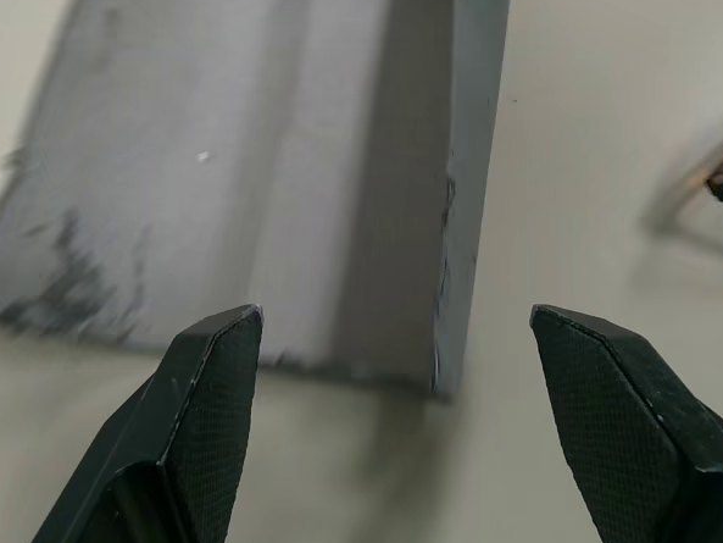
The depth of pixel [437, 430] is 0.121 m.
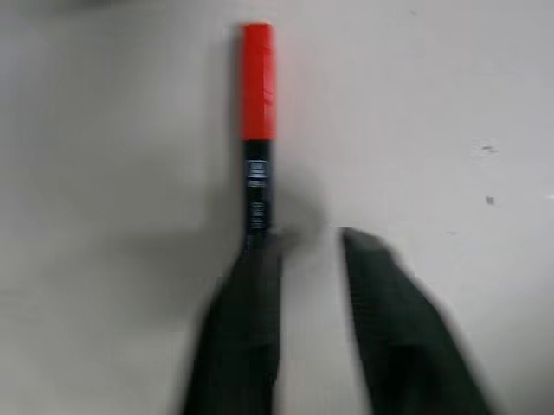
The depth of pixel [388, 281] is 0.072 m.
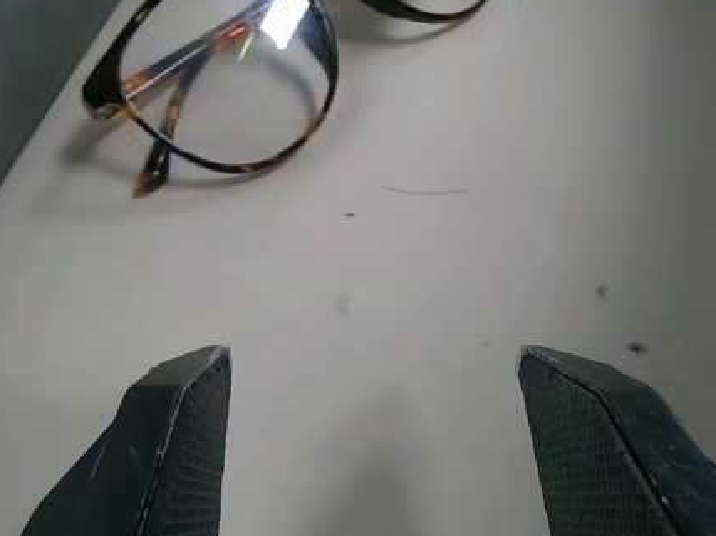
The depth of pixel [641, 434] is 0.073 m.
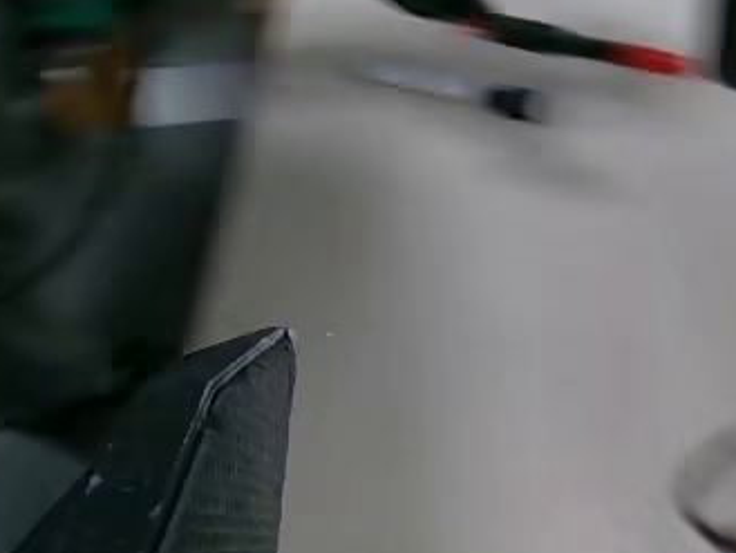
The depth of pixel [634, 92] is 0.424 m.
